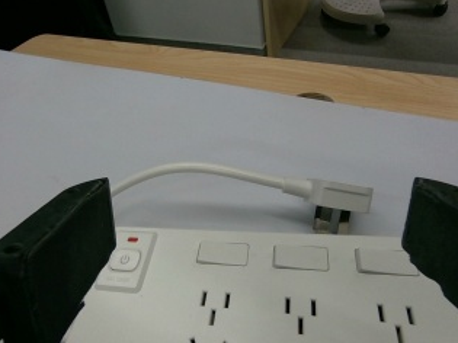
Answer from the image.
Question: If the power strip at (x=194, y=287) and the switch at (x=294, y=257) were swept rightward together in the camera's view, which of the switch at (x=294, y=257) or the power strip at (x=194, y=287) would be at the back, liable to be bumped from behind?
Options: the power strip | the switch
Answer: the power strip

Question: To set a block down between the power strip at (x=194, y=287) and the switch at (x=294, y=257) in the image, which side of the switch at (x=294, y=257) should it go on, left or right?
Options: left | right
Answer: left

